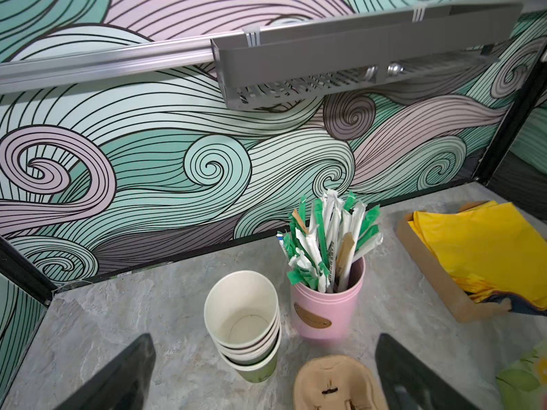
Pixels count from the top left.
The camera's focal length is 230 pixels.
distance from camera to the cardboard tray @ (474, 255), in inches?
18 inches.
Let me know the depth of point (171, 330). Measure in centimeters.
42 centimeters.
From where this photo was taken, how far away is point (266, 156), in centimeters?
51 centimeters.
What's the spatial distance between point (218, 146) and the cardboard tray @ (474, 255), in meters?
0.53 meters.
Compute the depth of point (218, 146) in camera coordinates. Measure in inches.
18 inches.
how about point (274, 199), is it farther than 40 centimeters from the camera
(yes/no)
Yes.
